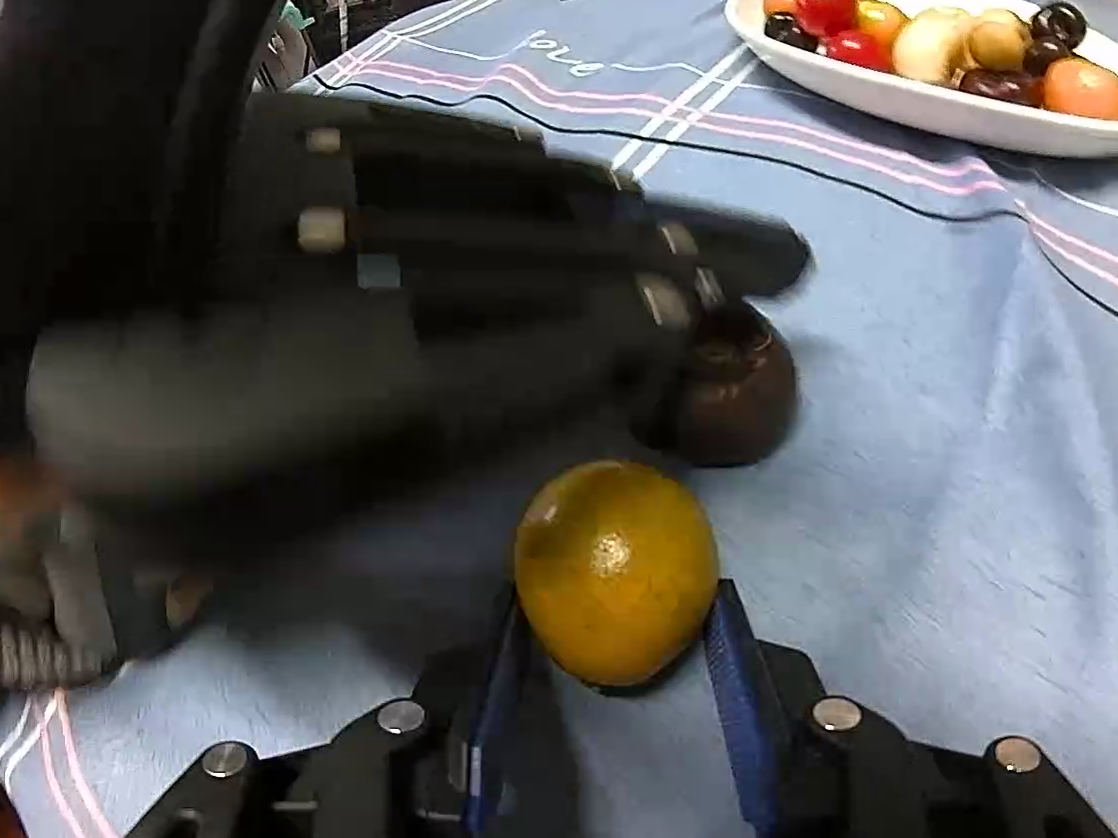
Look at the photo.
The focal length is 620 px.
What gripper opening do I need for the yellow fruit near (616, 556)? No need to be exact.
38 mm.

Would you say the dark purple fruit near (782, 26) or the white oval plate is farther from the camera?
The dark purple fruit.

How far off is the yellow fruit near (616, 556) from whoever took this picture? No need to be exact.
105 mm.

